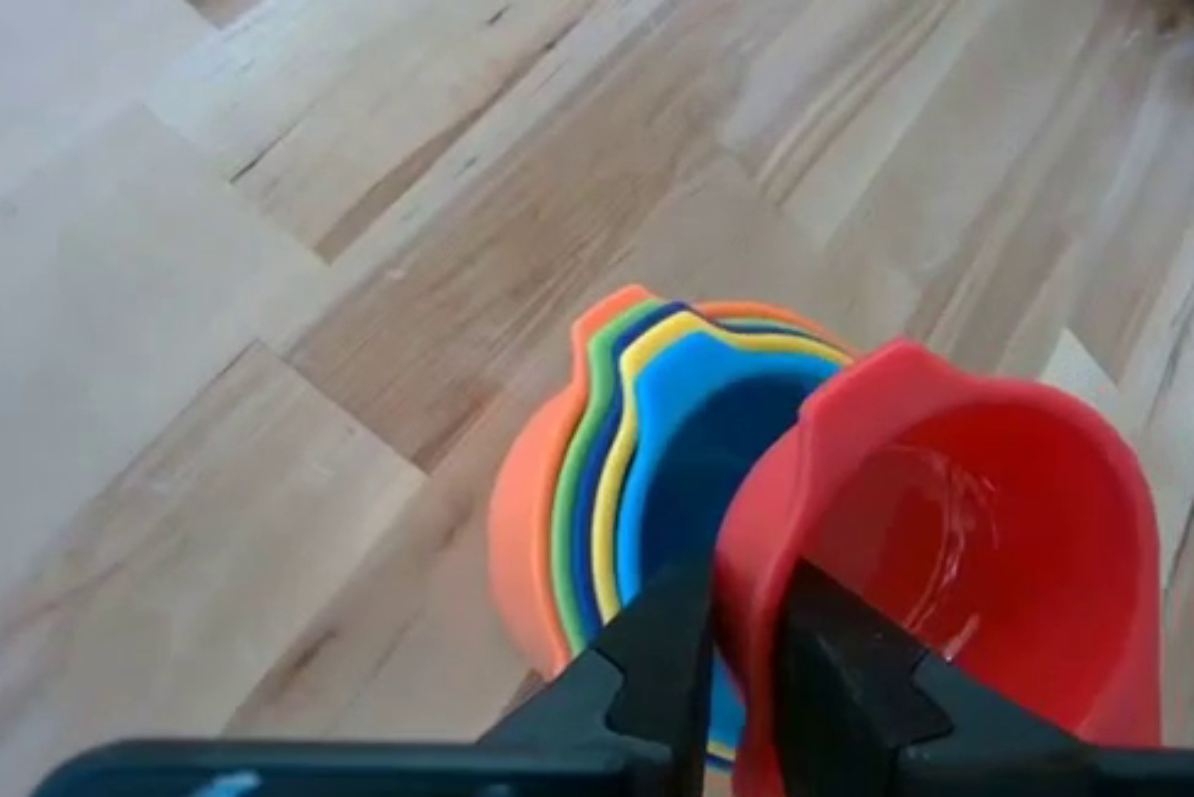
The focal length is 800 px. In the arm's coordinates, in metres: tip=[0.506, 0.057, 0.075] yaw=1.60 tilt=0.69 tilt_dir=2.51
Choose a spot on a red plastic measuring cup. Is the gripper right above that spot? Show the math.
Red plastic measuring cup: at (959, 552)
Going straight down, the gripper lands at: (555, 591)
Offset right in the picture: about 0.040 m
Offset up in the picture: about 0.005 m
Picture right, in the arm's axes = (cos(yaw), sin(yaw)) = (cos(1.60), sin(1.60)) = (-0.029, 1.000)
Picture up, in the arm's axes = (-sin(yaw), cos(yaw)) = (-1.000, -0.029)
Move = offset right * picture right + offset up * picture up = 0.040 * (-0.029, 1.000) + 0.005 * (-1.000, -0.029) = (-0.006, 0.040) m
Target = tip + move = (0.506, 0.057) + (-0.006, 0.040) = (0.500, 0.097) m
Length of the move = sqrt((-0.006)^2 + 0.040^2) = 0.040 m
Lined up (within 0.02 m)? 0.040 >= 0.02, so no
